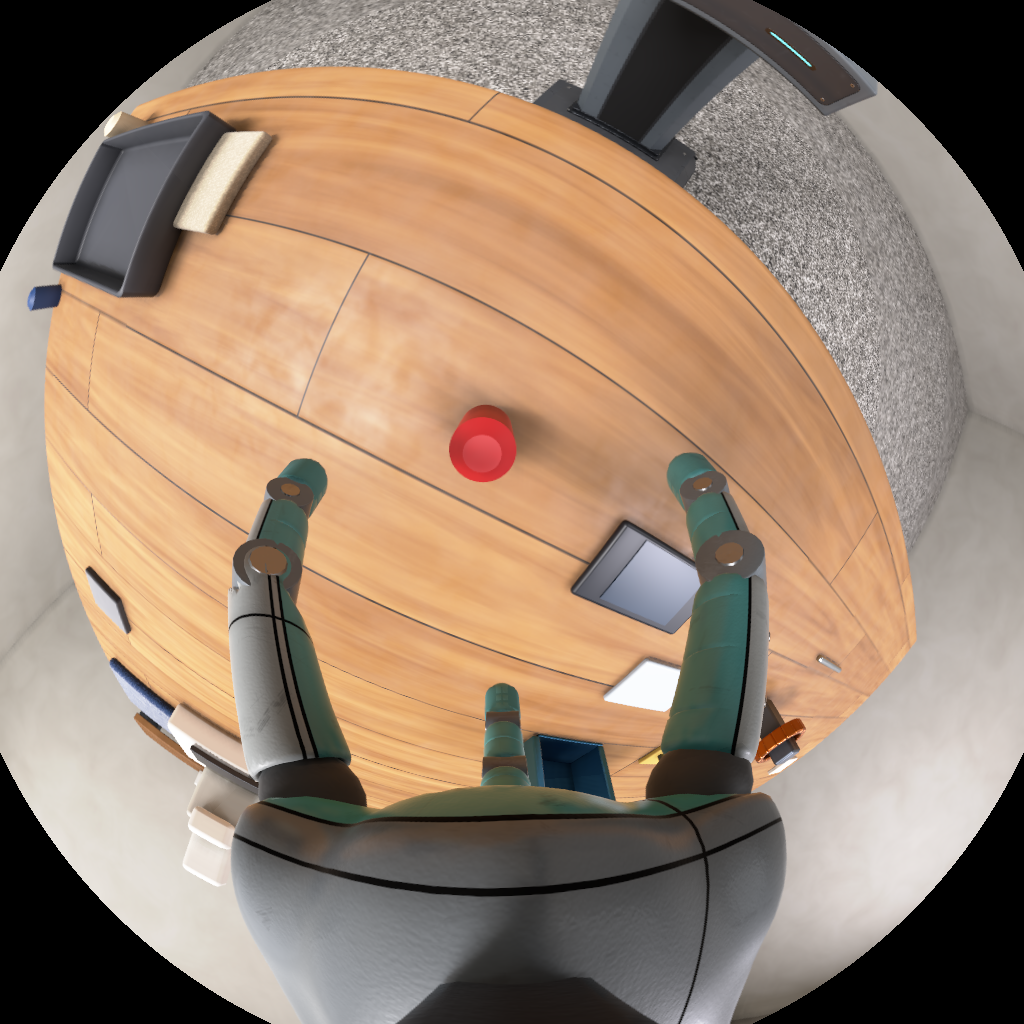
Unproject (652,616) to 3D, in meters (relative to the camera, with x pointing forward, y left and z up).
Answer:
(0.296, -0.134, -0.100)

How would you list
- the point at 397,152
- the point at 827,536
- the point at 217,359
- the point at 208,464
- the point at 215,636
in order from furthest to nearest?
the point at 215,636 > the point at 827,536 > the point at 208,464 > the point at 217,359 > the point at 397,152

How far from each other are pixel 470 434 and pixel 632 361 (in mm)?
130

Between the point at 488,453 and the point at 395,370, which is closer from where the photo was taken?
the point at 488,453

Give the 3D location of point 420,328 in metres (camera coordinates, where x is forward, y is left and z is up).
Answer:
(0.196, 0.060, 0.121)

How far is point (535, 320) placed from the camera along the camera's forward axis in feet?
0.649

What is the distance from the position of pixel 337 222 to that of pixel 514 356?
168 millimetres

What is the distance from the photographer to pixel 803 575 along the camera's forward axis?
30.9cm

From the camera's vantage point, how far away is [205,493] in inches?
9.18

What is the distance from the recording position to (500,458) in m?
0.174

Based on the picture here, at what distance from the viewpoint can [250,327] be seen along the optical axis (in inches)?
7.08

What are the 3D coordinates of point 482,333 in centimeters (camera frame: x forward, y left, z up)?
(20.0, 1.9, 11.6)

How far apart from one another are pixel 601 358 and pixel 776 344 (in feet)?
0.542

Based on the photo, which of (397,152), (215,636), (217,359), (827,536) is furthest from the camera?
(215,636)

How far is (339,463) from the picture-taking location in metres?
0.232

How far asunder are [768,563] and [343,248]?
0.479m

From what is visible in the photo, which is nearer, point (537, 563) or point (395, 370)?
point (395, 370)

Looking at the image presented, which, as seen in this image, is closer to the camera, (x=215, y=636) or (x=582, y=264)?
(x=582, y=264)

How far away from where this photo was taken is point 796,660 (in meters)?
0.395

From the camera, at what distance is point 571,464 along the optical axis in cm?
24.1

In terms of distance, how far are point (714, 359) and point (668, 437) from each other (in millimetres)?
74

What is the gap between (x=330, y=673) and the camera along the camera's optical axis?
0.335 metres

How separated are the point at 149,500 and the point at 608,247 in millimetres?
509
